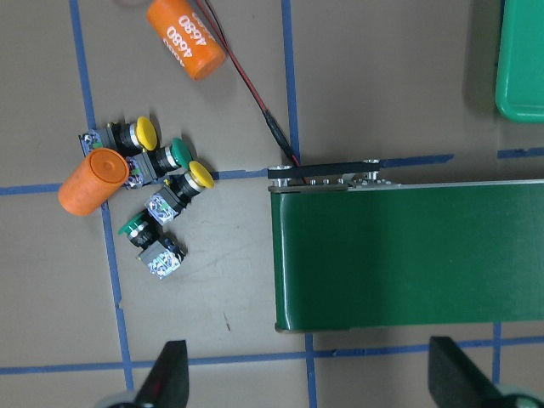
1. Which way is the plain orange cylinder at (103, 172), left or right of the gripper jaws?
Left
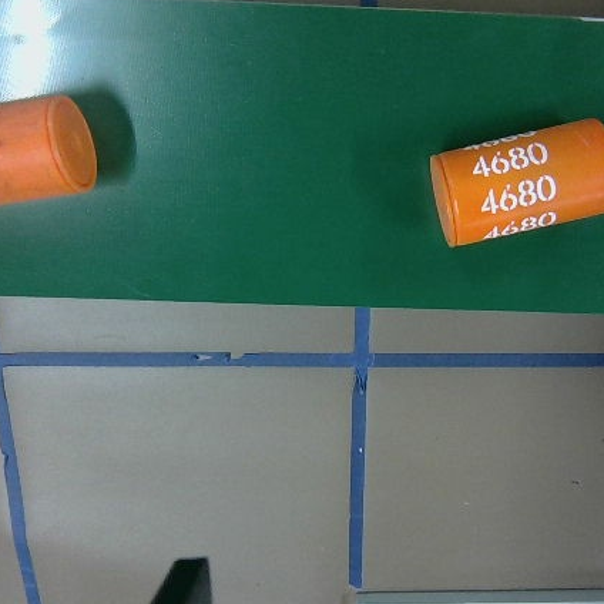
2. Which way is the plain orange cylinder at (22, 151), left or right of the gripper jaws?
Left
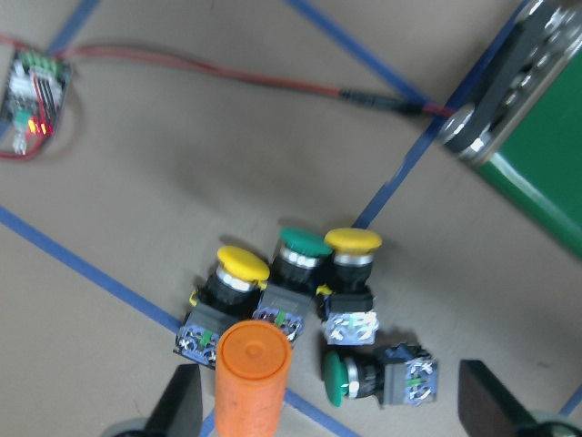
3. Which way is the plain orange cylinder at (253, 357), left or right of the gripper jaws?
Left
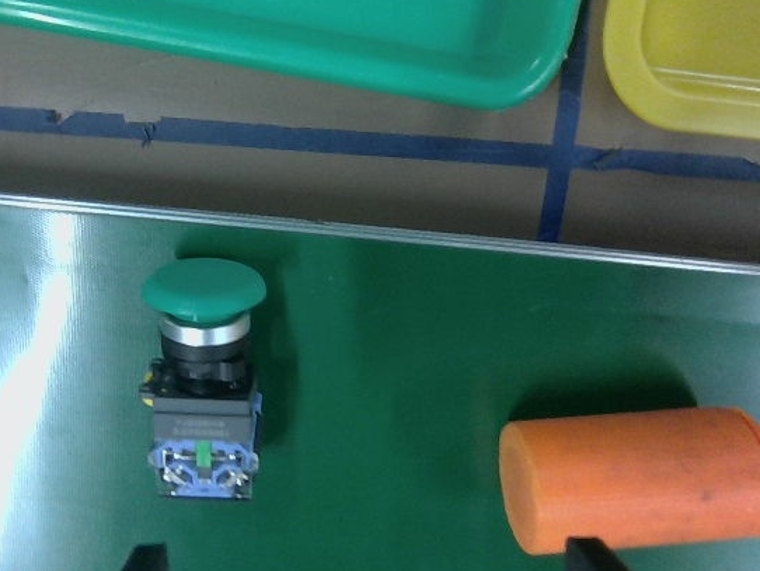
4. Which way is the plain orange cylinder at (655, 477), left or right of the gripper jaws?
Right
